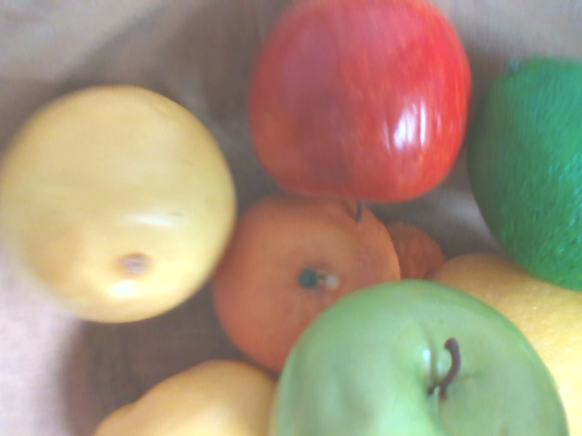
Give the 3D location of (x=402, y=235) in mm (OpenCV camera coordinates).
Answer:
(46, 10, 229)

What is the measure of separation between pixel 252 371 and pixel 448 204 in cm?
10.9

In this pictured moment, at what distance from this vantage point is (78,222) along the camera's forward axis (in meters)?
0.163

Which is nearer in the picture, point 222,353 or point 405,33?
point 405,33

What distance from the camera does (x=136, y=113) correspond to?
0.177 m

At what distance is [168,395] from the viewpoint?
7.58 inches

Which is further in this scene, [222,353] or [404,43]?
[222,353]

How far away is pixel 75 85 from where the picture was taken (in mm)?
194

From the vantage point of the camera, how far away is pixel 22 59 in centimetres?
18.4

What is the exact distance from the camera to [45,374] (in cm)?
22.1

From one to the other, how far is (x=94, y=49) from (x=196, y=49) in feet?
0.115

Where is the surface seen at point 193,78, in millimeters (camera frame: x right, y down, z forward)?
(-37, -50, 205)

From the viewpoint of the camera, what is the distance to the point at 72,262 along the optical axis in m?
0.165

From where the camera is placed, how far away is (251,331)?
19.9 centimetres

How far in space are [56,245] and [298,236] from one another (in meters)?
0.079

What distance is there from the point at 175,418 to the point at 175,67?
123mm

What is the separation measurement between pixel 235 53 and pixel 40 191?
85 millimetres

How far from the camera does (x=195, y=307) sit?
0.761 ft

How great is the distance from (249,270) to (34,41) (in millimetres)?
105

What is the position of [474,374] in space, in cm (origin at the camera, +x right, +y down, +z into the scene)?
(4.7, 4.2, 14.3)
